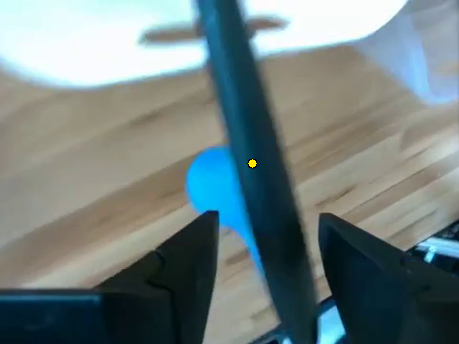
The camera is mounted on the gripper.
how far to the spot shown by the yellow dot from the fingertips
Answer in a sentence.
The gap from the gripper tips to the spot shown by the yellow dot is around 0.033 m.
